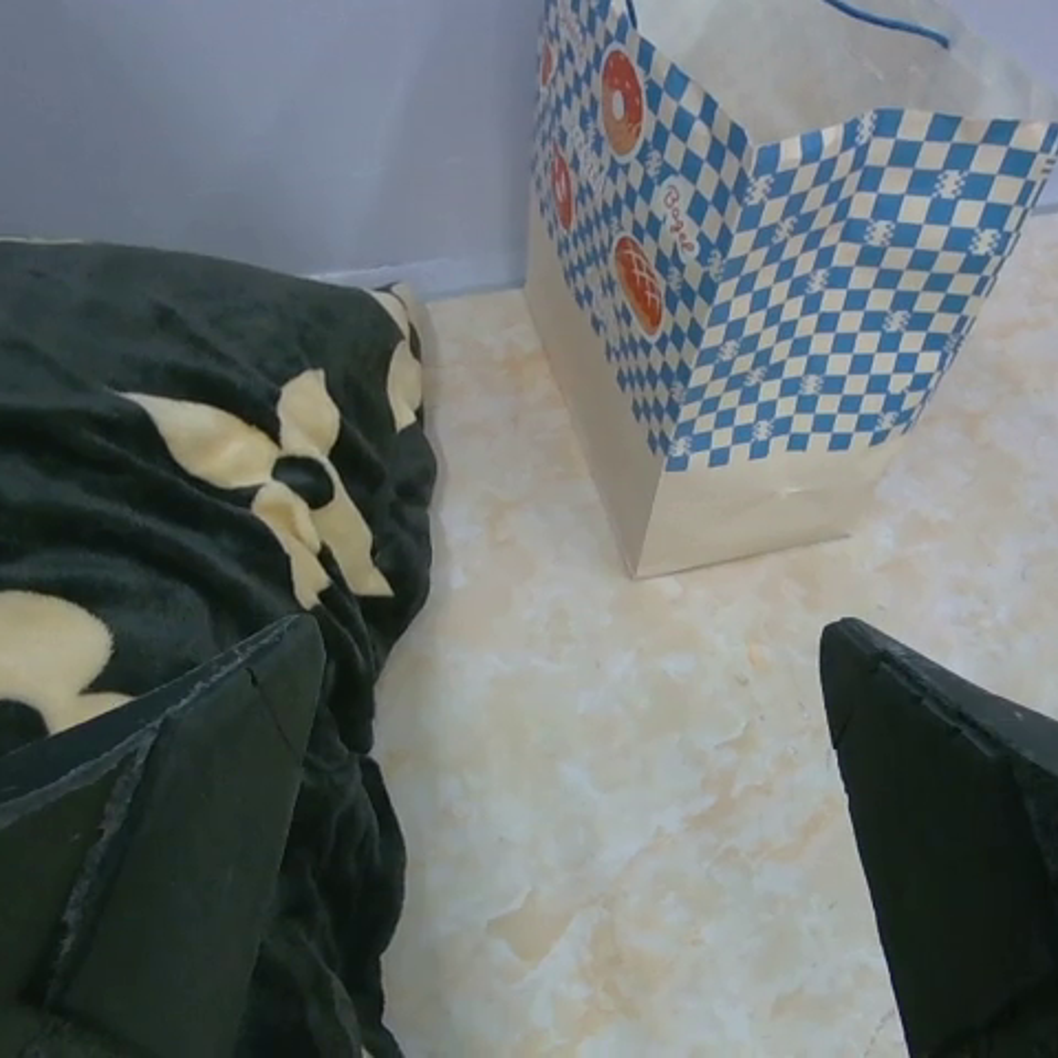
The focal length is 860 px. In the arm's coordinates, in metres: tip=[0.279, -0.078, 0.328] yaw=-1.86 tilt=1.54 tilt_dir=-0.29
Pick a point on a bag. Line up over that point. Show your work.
Bag: at (783, 188)
Spot straight below the gripper: (552, 993)
Gap right in the picture ≈ 0.080 m
Gap up in the picture ≈ 0.229 m
Picture right, in the arm's axes = (cos(yaw), sin(yaw)) = (cos(-1.86), sin(-1.86)) = (-0.285, -0.958)
Picture up, in the arm's axes = (-sin(yaw), cos(yaw)) = (0.958, -0.285)
Move = gap right · picture right + gap up · picture up = 0.080 · (-0.285, -0.958) + 0.229 · (0.958, -0.285) = (0.197, -0.142) m
Target = tip + move = (0.279, -0.078) + (0.197, -0.142) = (0.476, -0.220) m
Distance to move = √(0.197² + (-0.142)²) = 0.243 m
Lined up already (within 0.02 m)? 0.243 ≥ 0.02, so no
